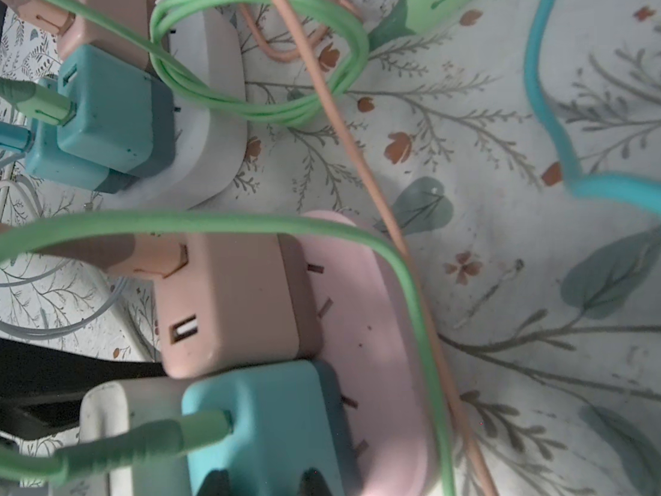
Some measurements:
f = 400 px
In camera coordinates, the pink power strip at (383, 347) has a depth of 12.5 centimeters.
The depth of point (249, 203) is 20.1 centimeters.
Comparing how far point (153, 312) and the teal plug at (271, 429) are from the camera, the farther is point (153, 312).
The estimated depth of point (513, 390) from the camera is 13.5 centimeters.
